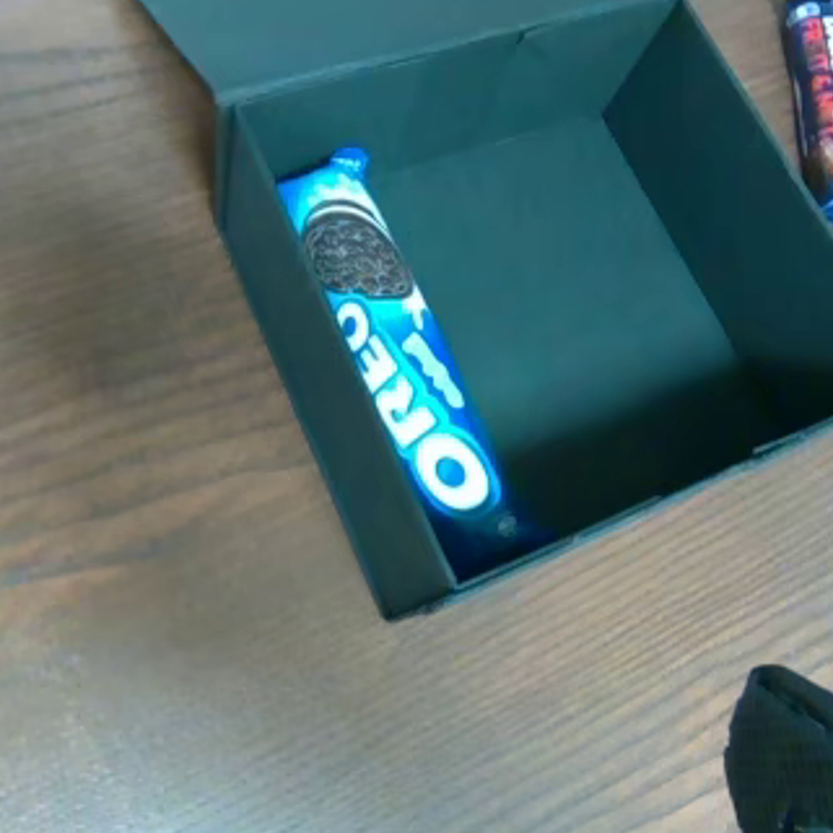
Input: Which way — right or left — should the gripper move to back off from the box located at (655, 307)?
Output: Left
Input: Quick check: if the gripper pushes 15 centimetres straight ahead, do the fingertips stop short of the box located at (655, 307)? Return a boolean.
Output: True
